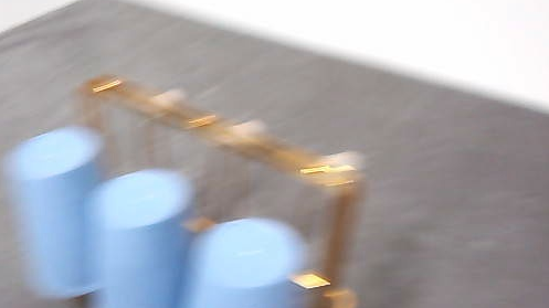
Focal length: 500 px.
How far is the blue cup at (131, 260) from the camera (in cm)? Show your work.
Actual size ≈ 6.1 cm
Opposite edges: (91, 260), (185, 261)
Size in the image = √((185 - 91)² + (261 - 260)²) = 94 px
Distance = focal length · actual size / size in the image = 500 · 6.1 / 94 = 32.4 cm
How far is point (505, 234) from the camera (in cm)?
48.5
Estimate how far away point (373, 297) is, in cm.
43.3
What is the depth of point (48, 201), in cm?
33.8
